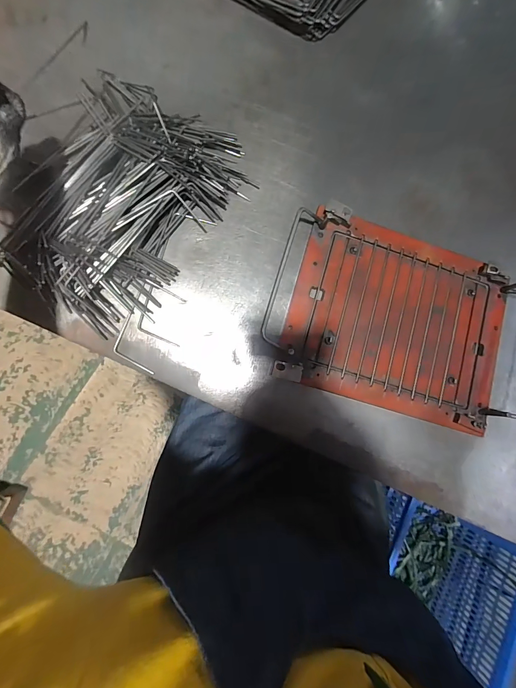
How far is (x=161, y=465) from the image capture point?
0.507 metres

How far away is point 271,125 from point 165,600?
1.784 ft

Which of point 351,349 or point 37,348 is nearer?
point 351,349

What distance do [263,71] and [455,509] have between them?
2.253ft

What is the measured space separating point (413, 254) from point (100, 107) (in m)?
0.465

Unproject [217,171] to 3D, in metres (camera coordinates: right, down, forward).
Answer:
(-0.053, -0.236, 0.434)

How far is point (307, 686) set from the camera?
19.1 centimetres

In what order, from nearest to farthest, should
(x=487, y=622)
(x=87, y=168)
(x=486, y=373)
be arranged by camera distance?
(x=87, y=168)
(x=486, y=373)
(x=487, y=622)

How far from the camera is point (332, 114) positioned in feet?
1.555

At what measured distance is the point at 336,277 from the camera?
0.437 m

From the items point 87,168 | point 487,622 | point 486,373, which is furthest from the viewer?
point 487,622

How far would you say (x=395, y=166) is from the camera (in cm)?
47.9

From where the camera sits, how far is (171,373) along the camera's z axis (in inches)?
16.71

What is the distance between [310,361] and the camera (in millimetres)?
428

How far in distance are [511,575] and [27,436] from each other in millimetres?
1464

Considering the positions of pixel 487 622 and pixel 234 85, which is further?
pixel 487 622

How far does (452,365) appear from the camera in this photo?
1.458 ft

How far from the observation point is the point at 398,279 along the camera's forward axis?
0.445 m

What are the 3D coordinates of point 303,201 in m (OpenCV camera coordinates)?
(0.065, -0.204, 0.453)

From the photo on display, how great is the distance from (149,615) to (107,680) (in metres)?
0.037

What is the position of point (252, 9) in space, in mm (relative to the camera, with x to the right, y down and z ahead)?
(-9, -526, 485)

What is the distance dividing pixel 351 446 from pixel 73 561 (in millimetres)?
1012

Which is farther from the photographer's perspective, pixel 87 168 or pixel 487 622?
pixel 487 622
